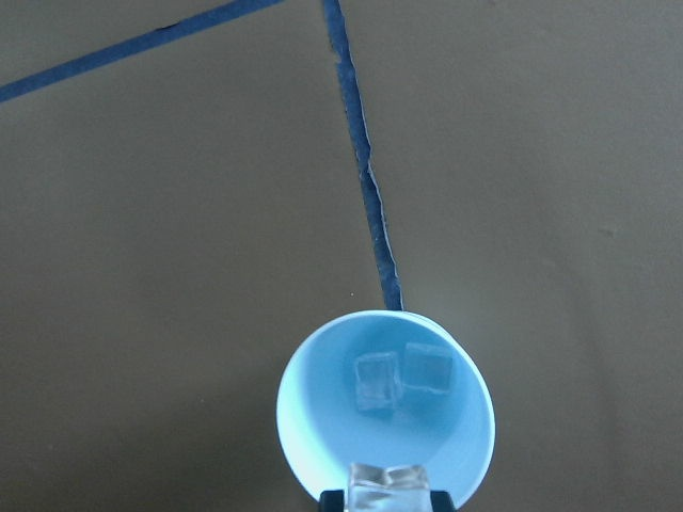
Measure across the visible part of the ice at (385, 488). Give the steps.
Actual size: about 2.5 cm
Endpoints: (349, 488), (429, 488)
Size in pixels = 429 - 349 = 80 px
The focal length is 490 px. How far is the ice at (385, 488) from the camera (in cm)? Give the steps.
Distance from the camera = focal length * actual size / size in pixels = 490 * 2.5 / 80 = 15.3 cm
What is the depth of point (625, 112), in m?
0.23
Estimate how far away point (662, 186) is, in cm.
22.6
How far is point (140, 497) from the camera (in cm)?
28.7
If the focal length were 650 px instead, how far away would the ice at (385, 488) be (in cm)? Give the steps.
Distance from the camera = focal length * actual size / size in pixels = 650 * 2.5 / 80 = 20.3 cm
